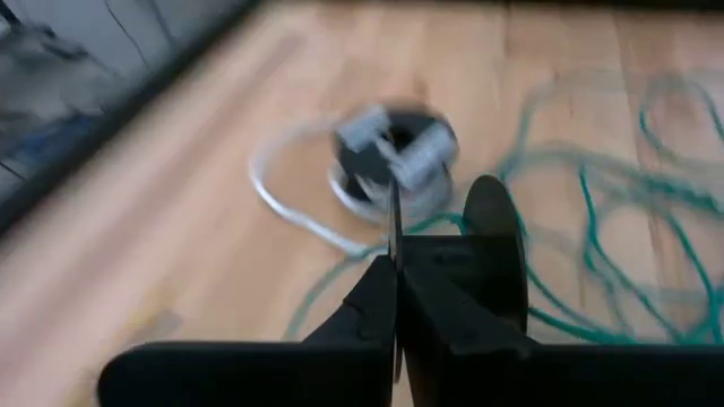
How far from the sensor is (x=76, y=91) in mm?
1770

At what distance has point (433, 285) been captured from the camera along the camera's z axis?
81 mm

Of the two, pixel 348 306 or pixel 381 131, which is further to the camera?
pixel 381 131

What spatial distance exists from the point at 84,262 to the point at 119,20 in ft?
8.904

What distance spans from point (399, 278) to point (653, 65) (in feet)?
1.051

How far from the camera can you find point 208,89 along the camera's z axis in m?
0.322

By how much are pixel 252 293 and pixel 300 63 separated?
228 mm

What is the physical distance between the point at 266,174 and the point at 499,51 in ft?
0.745

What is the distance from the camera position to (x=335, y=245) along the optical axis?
0.205 metres

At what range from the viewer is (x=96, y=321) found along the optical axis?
0.619ft

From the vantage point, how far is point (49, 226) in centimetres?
23.5

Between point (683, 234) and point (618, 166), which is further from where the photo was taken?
point (618, 166)

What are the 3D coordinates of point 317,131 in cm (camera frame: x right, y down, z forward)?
(-3.5, -5.5, 26.9)

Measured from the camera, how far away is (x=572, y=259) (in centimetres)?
18.6

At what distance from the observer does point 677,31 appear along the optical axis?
310 mm

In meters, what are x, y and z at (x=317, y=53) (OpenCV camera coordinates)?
(-0.045, -0.145, 0.344)

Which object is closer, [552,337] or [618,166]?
[552,337]

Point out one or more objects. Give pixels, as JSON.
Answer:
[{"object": "white cord", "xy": [295, 216]}]
